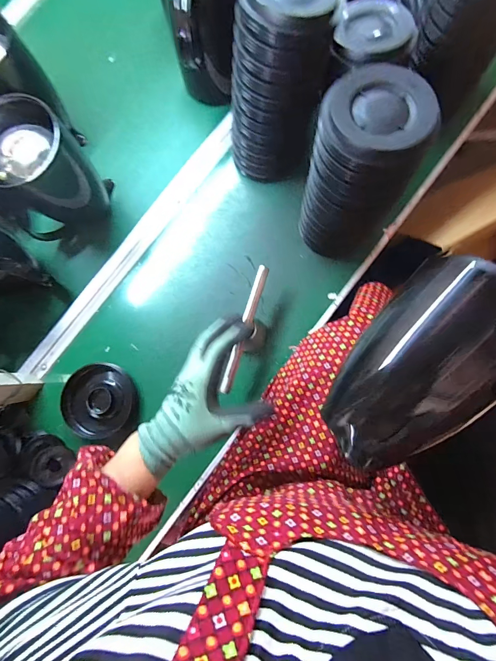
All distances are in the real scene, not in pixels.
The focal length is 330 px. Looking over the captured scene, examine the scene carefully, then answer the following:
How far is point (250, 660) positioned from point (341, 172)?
439mm

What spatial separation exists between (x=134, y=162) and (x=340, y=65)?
0.393 meters

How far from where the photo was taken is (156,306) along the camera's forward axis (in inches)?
22.80

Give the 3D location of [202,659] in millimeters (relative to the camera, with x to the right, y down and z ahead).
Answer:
(-24, 176, 174)

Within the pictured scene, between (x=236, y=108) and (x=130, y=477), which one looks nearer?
(x=130, y=477)

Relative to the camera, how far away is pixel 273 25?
1.263 ft

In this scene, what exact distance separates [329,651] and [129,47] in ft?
3.114

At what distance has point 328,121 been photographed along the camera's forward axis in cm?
35.3

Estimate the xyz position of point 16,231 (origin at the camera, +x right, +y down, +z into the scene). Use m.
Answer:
(-0.395, -0.170, 0.556)

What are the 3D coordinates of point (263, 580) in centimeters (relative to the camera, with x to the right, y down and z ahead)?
(1.0, 16.5, 21.5)

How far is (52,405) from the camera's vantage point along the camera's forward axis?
1.821 feet

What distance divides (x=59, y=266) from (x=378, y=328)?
1.854 ft

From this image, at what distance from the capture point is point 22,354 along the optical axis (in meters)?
0.603

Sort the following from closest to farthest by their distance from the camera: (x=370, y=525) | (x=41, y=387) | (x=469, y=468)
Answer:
1. (x=370, y=525)
2. (x=469, y=468)
3. (x=41, y=387)

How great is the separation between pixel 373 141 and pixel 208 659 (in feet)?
1.411

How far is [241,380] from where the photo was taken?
1.771 feet

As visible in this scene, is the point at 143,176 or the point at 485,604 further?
the point at 143,176

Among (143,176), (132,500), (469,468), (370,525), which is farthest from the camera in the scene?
(143,176)

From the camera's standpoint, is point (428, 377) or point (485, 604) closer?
point (485, 604)

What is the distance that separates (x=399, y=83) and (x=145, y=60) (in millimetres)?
573

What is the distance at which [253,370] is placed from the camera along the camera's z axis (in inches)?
21.44

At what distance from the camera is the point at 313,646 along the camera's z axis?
19.1 centimetres

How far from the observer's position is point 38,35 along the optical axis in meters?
0.628
